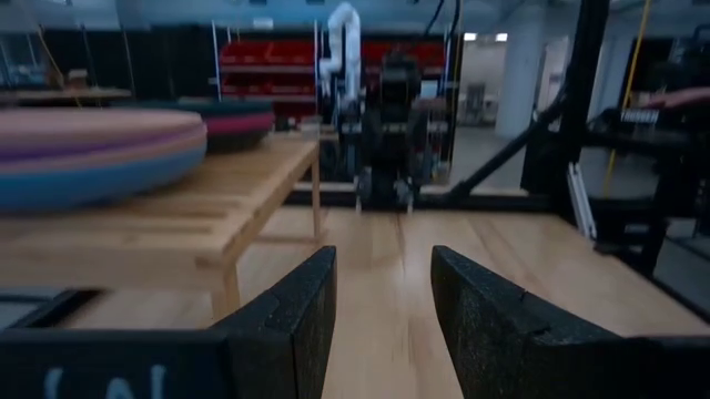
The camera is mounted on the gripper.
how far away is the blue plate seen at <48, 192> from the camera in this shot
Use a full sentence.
Measured from the camera, the blue plate seen at <48, 192> is 211 mm away.
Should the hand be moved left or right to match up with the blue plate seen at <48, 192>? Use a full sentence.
Relative to my fingers, the blue plate seen at <48, 192> is on my left.
